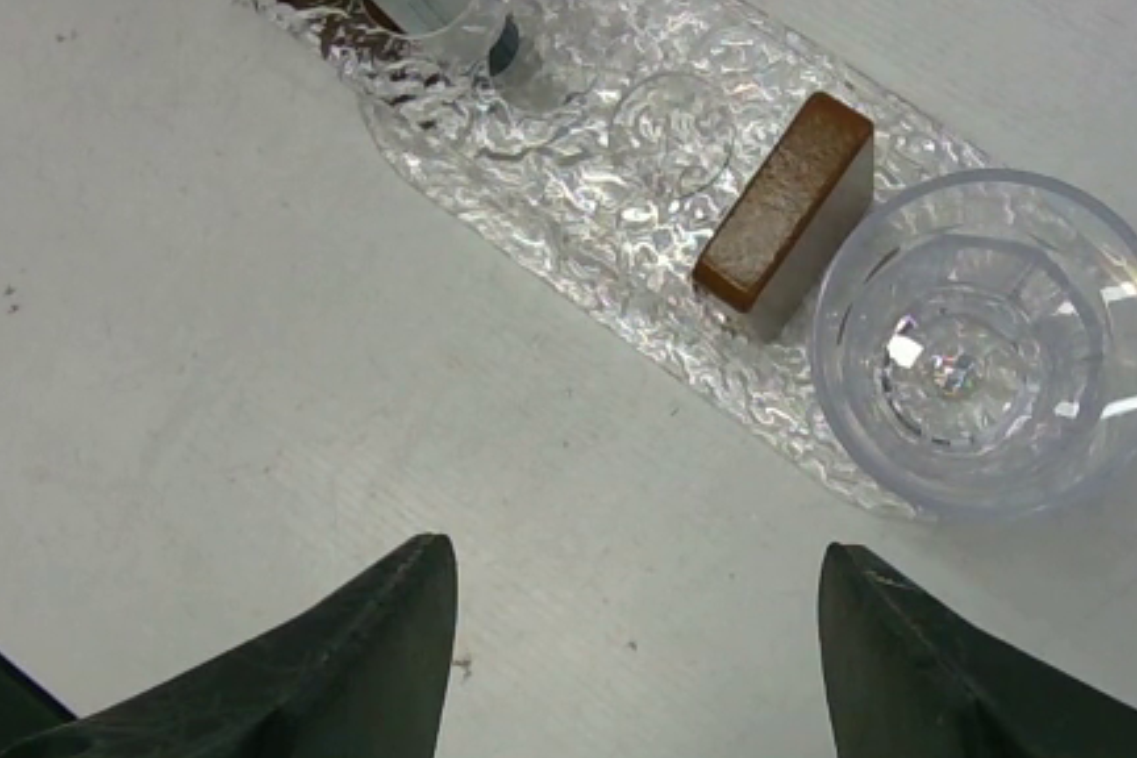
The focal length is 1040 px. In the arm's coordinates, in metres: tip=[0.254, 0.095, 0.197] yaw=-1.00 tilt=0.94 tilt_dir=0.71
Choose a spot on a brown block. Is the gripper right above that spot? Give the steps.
Brown block: pixel (777, 240)
Going straight down, the gripper lands at: (754, 528)
Offset right in the picture ≈ 0.014 m
Offset up in the picture ≈ 0.075 m
Picture right, in the arm's axes = (cos(yaw), sin(yaw)) = (cos(-1.00), sin(-1.00)) = (0.540, -0.841)
Picture up, in the arm's axes = (-sin(yaw), cos(yaw)) = (0.841, 0.540)
Move = offset right × picture right + offset up × picture up = 0.014 × (0.540, -0.841) + 0.075 × (0.841, 0.540) = (0.071, 0.029) m
Goal = tip + move = (0.254, 0.095) + (0.071, 0.029) = (0.325, 0.124) m
Distance to move = √(0.071² + 0.029²) = 0.077 m
Lined up (within 0.02 m)? 0.077 ≥ 0.02, so no
